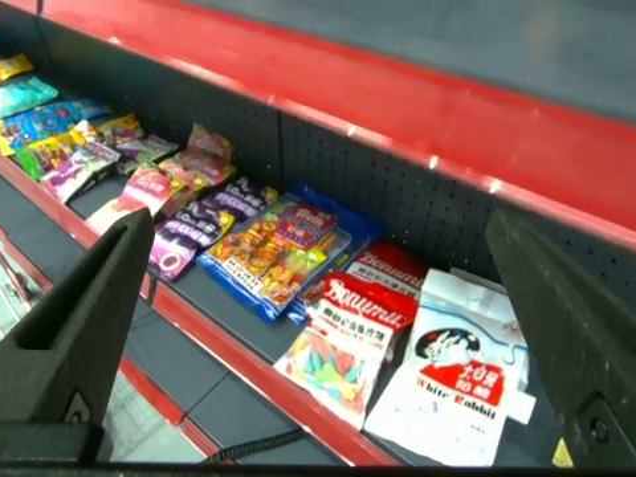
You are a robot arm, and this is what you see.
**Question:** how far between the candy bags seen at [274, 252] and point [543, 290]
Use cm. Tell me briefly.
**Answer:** ~55 centimeters

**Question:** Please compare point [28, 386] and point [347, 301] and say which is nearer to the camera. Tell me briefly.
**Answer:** Point [28, 386], it seems.

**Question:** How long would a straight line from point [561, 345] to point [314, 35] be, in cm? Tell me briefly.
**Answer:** I get 19 centimeters.

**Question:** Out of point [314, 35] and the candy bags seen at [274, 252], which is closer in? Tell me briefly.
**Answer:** Point [314, 35] is in front.

